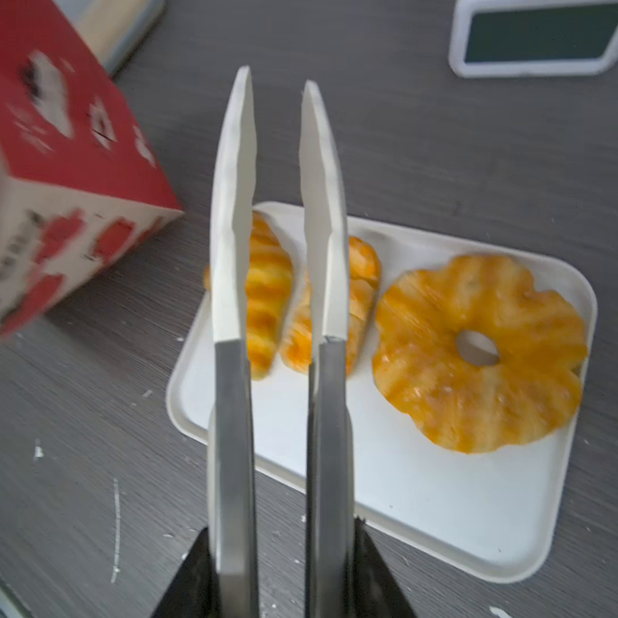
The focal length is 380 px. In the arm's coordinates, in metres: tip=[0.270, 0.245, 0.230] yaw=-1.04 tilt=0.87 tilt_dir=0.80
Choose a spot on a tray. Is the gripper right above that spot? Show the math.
Tray: at (470, 509)
Spot straight below the gripper: (368, 499)
Gap right in the picture ≈ 0.070 m
Gap up in the picture ≈ -0.005 m
Picture right, in the arm's axes = (cos(yaw), sin(yaw)) = (cos(-1.04), sin(-1.04)) = (0.506, -0.862)
Picture up, in the arm's axes = (-sin(yaw), cos(yaw)) = (0.862, 0.506)
Move = gap right × picture right + gap up × picture up = 0.070 × (0.506, -0.862) + (-0.005) × (0.862, 0.506) = (0.031, -0.063) m
Target = tip + move = (0.270, 0.245) + (0.031, -0.063) = (0.301, 0.182) m
Distance to move = √(0.031² + (-0.063)²) = 0.070 m
Lined up (within 0.02 m)? 0.070 ≥ 0.02, so no
